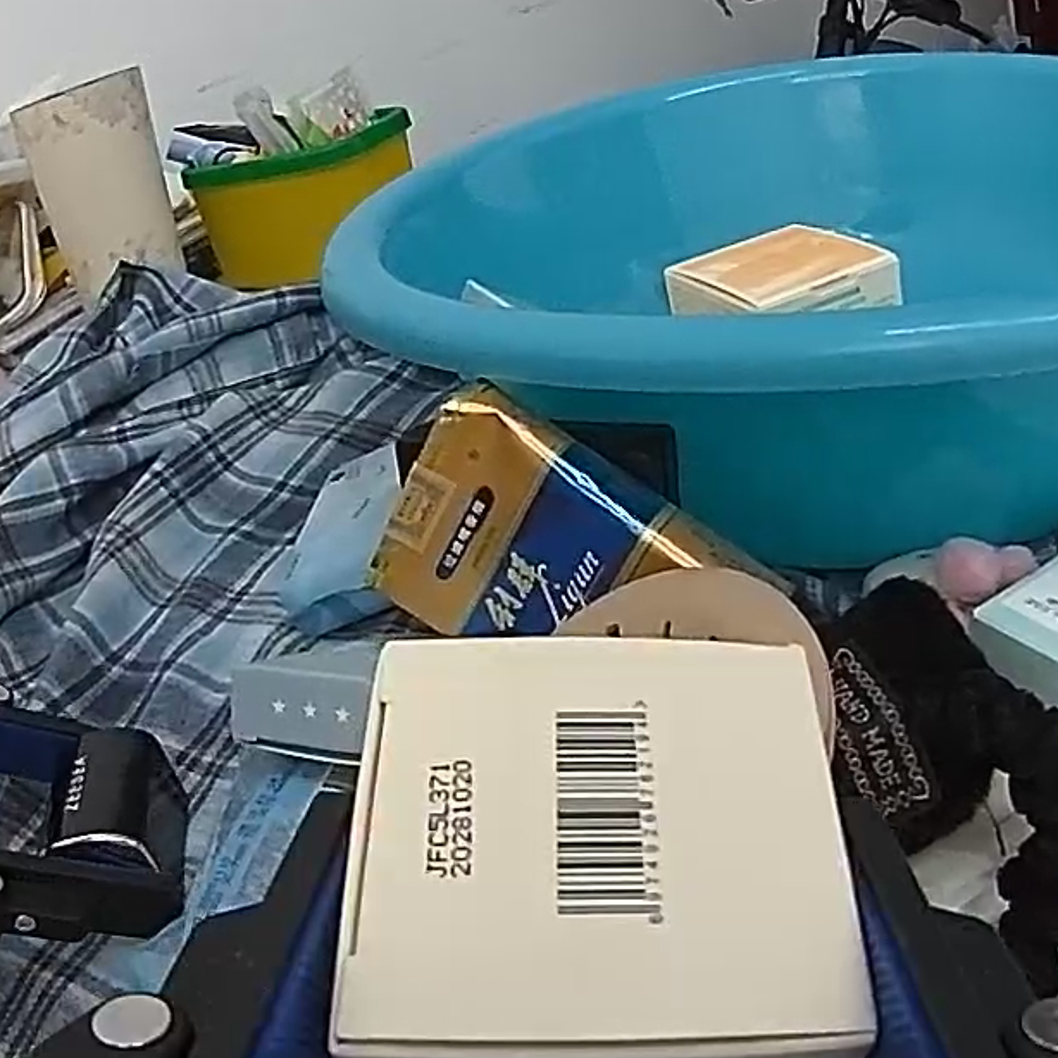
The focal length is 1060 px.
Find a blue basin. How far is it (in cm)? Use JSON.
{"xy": [848, 324], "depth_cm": 20.0}
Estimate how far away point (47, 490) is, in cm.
38.0
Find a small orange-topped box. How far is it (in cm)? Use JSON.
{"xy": [788, 264], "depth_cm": 34.1}
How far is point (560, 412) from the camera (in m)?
0.25
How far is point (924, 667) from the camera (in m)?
0.19
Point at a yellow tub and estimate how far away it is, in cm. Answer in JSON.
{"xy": [297, 195], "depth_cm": 59.0}
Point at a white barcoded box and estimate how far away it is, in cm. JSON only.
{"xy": [607, 879], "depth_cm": 9.9}
